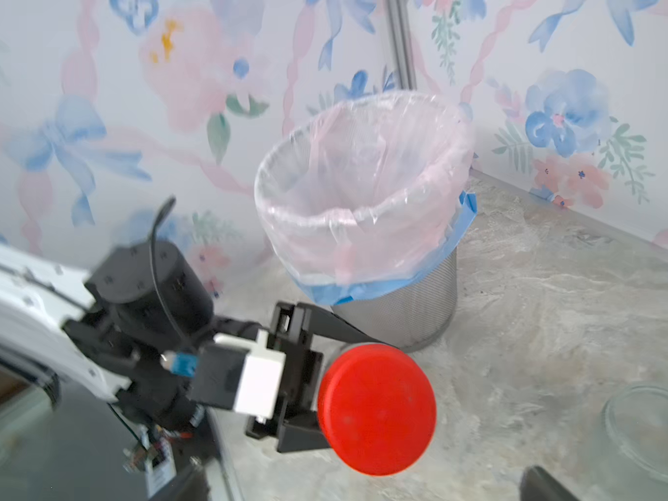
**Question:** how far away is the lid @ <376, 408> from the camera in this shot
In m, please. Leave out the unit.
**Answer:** 0.17

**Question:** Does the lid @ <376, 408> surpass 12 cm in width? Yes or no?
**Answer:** no

